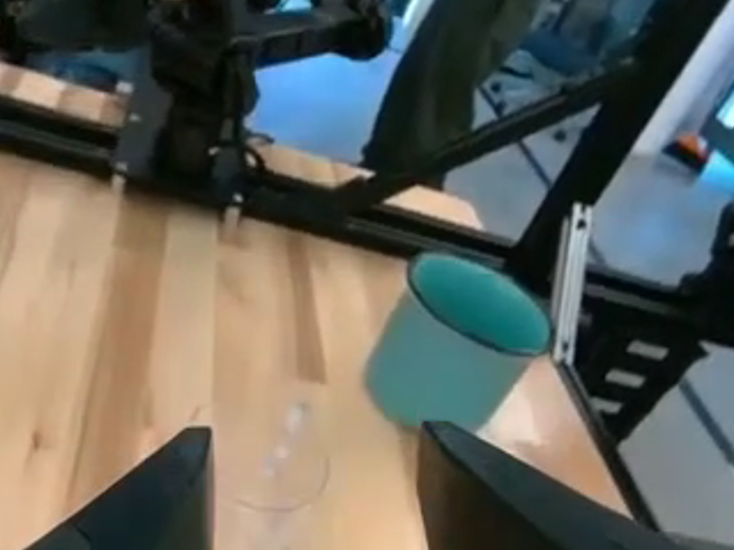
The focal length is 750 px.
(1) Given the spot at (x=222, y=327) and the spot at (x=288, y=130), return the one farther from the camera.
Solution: Comparing the spot at (x=222, y=327) with the spot at (x=288, y=130), the object at greater depth is the spot at (x=288, y=130).
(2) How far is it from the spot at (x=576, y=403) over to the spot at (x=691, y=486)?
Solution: In the real scene, the spot at (x=576, y=403) and the spot at (x=691, y=486) are separated by 5.7 ft, point to point.
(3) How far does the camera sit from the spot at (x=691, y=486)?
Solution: In this image, the depth of the spot at (x=691, y=486) is roughly 7.2 ft.
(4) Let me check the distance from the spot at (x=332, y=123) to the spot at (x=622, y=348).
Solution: Taking depth into account, the spot at (x=332, y=123) and the spot at (x=622, y=348) are 8.3 ft apart.
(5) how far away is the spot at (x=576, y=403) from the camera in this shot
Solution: From the lens, the spot at (x=576, y=403) is about 2.2 ft away.
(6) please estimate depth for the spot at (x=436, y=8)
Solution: The spot at (x=436, y=8) has a depth from the camera of 7.1 ft.
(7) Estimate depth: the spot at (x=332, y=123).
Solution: The spot at (x=332, y=123) lies at roughly 10.6 ft from the camera.
